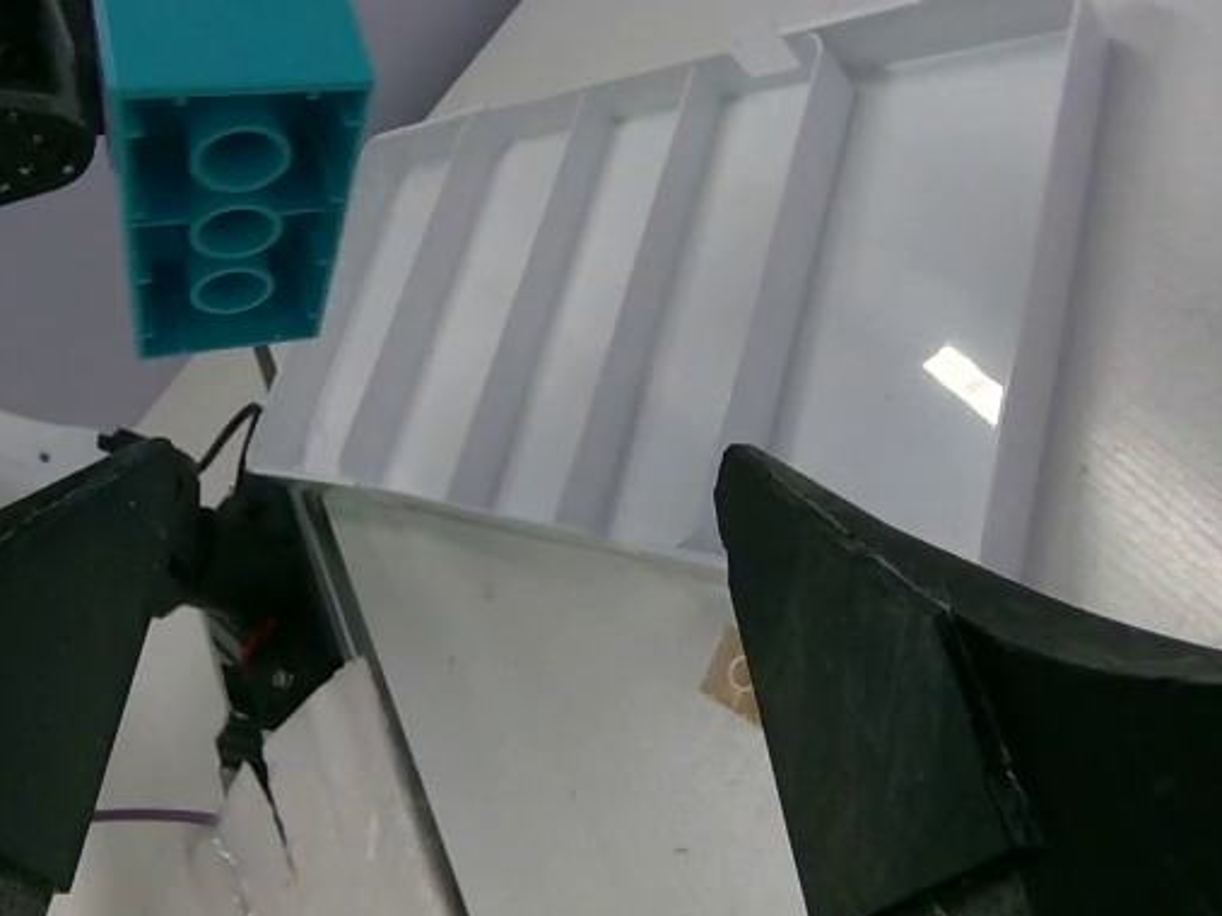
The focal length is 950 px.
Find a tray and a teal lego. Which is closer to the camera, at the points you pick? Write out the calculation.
Tray: pixel (1052, 227), depth ≈ 35.2 cm
Teal lego: pixel (227, 198), depth ≈ 12.9 cm
Comparison: 12.9 < 35.2
Closer: teal lego
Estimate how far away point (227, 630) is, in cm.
63.4
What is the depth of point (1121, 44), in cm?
38.5
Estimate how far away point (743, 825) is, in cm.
36.0
